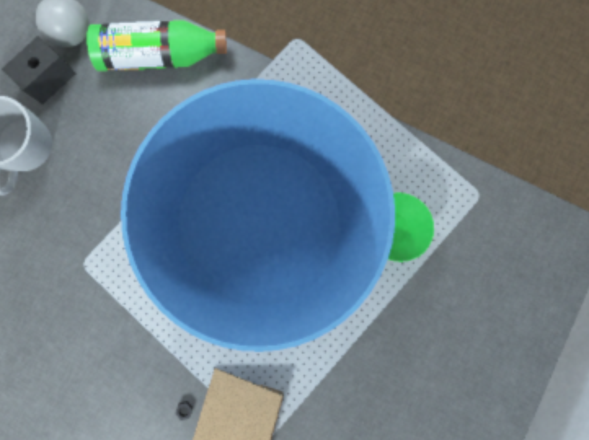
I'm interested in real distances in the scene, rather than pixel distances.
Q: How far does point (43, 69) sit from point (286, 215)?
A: 14 inches
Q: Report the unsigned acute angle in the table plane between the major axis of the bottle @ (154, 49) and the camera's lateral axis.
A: 3 degrees
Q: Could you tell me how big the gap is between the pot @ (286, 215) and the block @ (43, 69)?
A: 8 inches
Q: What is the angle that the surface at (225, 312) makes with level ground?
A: 82 degrees
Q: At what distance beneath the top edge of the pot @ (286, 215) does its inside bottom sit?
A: 7 inches
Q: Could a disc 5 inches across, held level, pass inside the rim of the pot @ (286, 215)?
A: yes
